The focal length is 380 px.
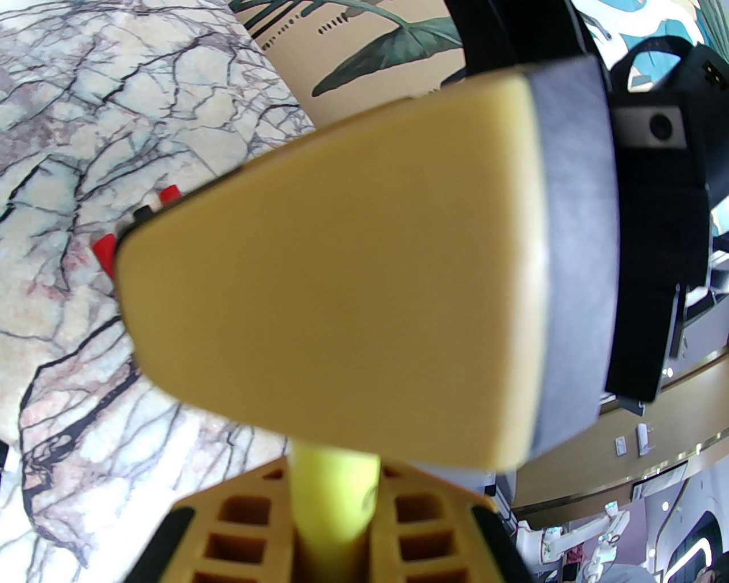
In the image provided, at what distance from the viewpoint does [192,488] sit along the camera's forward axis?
0.210 meters

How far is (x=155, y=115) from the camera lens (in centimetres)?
29.3

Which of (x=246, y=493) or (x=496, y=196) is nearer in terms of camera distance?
(x=496, y=196)

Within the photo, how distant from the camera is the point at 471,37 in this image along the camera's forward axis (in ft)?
0.283

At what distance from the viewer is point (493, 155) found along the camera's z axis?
0.022 metres

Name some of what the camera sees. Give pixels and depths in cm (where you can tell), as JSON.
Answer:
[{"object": "black pen cap", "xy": [142, 213]}, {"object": "yellow pen", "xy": [333, 484], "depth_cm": 5.3}, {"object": "red pen cap", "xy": [104, 256], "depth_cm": 21.1}]

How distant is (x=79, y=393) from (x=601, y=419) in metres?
3.576

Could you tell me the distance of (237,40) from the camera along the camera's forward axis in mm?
455

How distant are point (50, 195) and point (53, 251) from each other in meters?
0.040

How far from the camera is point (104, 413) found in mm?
184

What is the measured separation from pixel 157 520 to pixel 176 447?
0.054 metres

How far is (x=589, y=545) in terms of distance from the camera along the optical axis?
1.773m

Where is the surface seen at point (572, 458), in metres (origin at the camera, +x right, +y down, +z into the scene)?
(2.033, 1.517, 2.430)

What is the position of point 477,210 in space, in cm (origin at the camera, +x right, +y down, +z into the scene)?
(0.9, -0.4, 2.3)

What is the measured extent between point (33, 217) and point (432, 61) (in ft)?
1.842

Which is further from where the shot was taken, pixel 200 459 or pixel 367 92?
pixel 367 92

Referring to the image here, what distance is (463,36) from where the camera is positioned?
89mm

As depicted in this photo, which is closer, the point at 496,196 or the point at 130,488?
the point at 496,196
